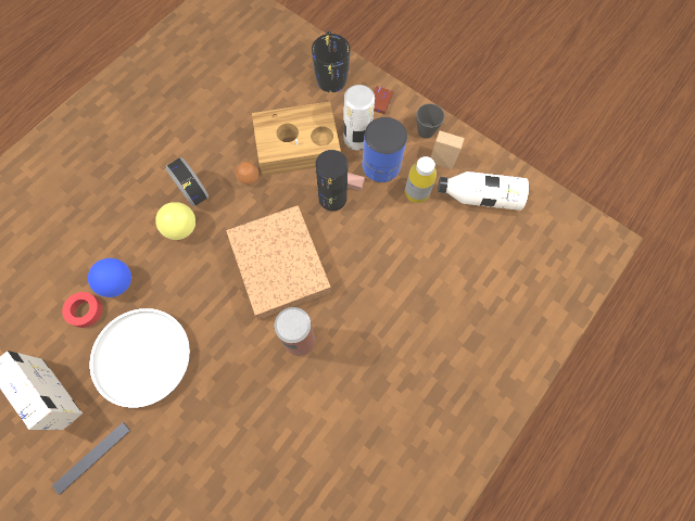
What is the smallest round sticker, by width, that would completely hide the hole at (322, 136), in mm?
43 mm.
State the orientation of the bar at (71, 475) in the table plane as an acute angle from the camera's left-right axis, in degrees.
45°.
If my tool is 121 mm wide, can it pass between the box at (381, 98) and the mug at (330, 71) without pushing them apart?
Nope.
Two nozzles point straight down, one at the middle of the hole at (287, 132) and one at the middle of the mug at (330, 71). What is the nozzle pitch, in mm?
176 mm.
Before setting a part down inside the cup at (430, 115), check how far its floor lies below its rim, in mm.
47 mm.
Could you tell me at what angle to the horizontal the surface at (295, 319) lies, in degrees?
0°.
